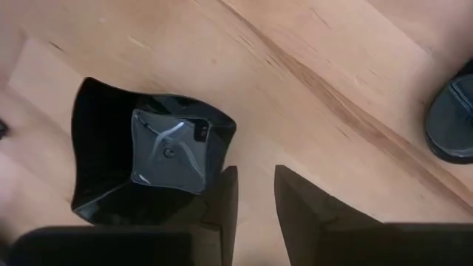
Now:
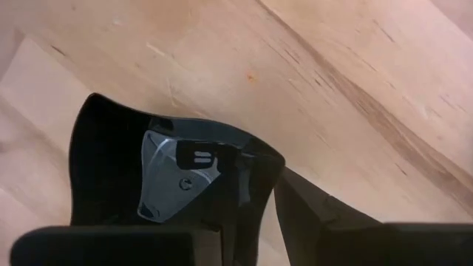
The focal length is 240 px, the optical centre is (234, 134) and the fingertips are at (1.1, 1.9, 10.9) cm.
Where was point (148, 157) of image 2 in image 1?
[137, 133]
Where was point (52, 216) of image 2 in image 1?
[61, 186]
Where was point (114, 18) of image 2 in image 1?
[101, 16]
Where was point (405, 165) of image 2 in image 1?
[344, 127]
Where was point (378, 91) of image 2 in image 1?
[318, 67]
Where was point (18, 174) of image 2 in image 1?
[32, 152]
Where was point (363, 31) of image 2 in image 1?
[304, 18]
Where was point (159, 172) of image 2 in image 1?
[147, 145]
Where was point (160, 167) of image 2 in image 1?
[148, 140]
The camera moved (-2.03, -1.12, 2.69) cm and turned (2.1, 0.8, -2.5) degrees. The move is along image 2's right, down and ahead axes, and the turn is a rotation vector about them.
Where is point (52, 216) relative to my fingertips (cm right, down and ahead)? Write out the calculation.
Same point in image 1: (61, 186)
Lens distortion: small
With the camera's turn undone = (61, 186) rotated by (-2.1, -0.8, 2.5) degrees = (52, 188)
Disparity in y = 188 - 216 = -28 px
Pixels from centre = 188 - 134 = 54 px
Depth = (focal length * move down - pixels from centre * move ahead) / disparity = (240 * (-1.12) - 54 * 2.69) / (-28) = (-268.8 - 145.26) / (-28) = -414.06 / (-28) = 14.8 cm
Right of the camera = (x - centre x) * depth / focal length = (52 - 234) * 14.8 / 240 = -11.2 cm
Down from the camera = (y - centre y) * depth / focal length = (216 - 134) * 14.8 / 240 = 5.1 cm
From the fingertips = (right, down, depth) - fingertips = (-11.2, 5.1, 14.8) - (1.1, 1.9, 10.9) = (-12.3, 3.2, 3.9) cm
Would closing now pinch that exact spot? no
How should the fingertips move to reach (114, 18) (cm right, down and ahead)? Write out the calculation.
Same point in image 1: (101, 16)
Lens distortion: small, but the shift is too small to rely on once the turn is undone
Estimated depth: about 12.4 cm
Right of the camera = (x - centre x) * depth / focal length = (114 - 234) * 12.4 / 240 = -6.2 cm
Down from the camera = (y - centre y) * depth / focal length = (18 - 134) * 12.4 / 240 = -6.0 cm
From the fingertips = (right, down, depth) - fingertips = (-6.2, -6.0, 12.4) - (1.1, 1.9, 10.9) = (-7.3, -7.9, 1.5) cm
Would closing now pinch that exact spot? no
